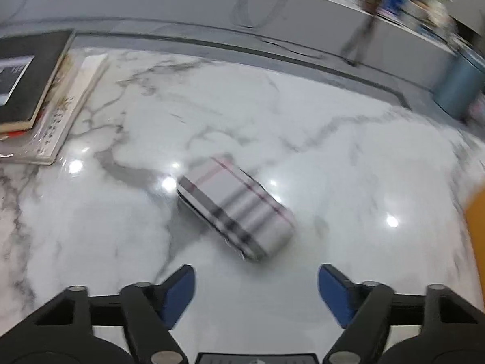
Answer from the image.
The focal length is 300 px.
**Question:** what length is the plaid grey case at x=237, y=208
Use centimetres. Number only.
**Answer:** 11.1

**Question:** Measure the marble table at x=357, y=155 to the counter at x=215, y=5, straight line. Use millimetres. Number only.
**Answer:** 1374

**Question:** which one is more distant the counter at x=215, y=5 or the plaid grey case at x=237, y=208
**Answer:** counter

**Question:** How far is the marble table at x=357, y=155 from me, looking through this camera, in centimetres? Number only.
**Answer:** 37.7

